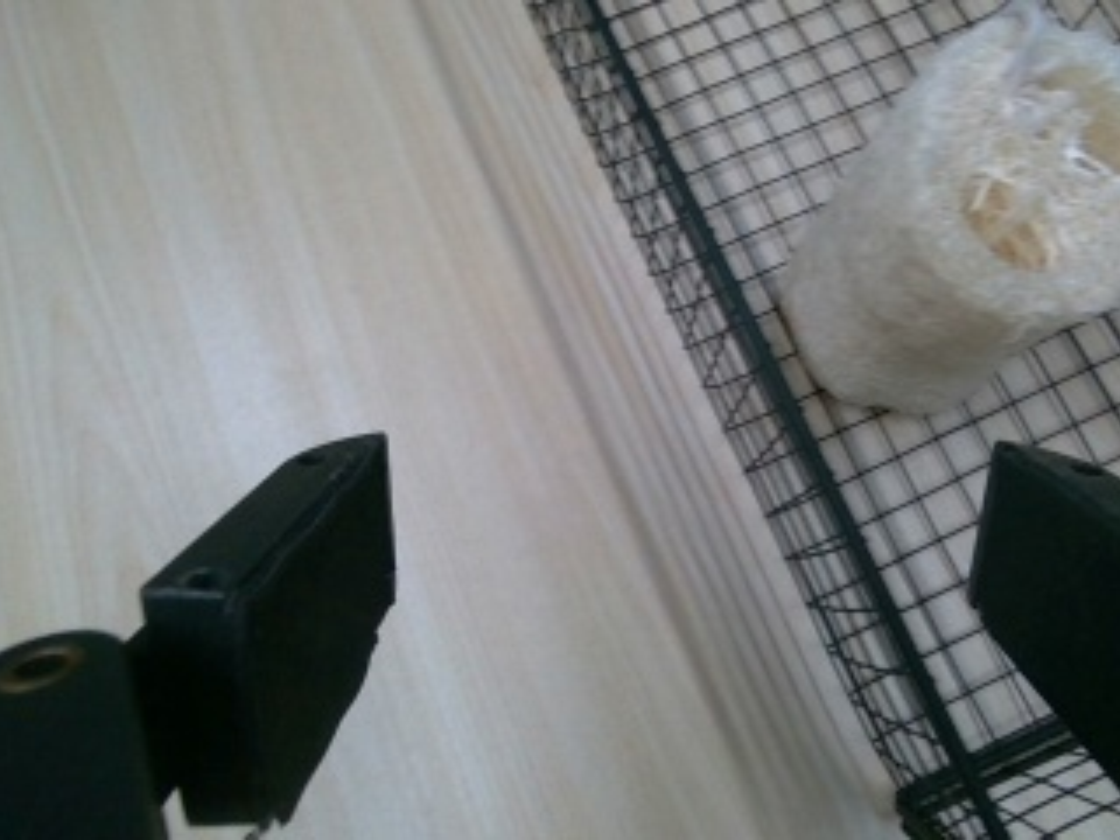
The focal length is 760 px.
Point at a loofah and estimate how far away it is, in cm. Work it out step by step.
Location: (988, 236)
Opposite edges: (873, 141), (1095, 313)
Size in the image = √((1095 − 873)² + (313 − 141)²) = 281 px
True size ≈ 5.5 cm
Depth = focal length × true size ÷ size in the image = 760 × 5.5 ÷ 281 = 14.9 cm
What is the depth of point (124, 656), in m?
0.062
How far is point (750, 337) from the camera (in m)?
0.143
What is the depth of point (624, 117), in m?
0.247
